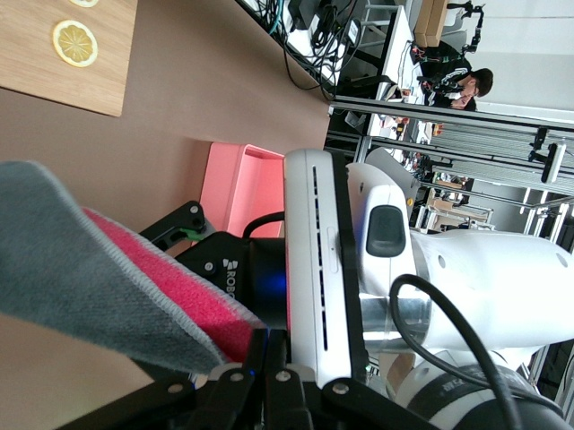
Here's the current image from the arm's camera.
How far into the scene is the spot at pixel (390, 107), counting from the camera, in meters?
About 1.366 meters from the camera.
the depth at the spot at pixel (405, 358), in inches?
It's roughly 10.0 inches from the lens.
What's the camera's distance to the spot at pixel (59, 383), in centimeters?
62.0 centimeters from the camera.
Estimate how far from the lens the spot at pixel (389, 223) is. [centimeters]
About 18.4 centimeters.
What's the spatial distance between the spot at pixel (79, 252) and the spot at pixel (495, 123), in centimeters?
140.3 centimeters
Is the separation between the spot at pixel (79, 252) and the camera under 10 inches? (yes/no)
Yes
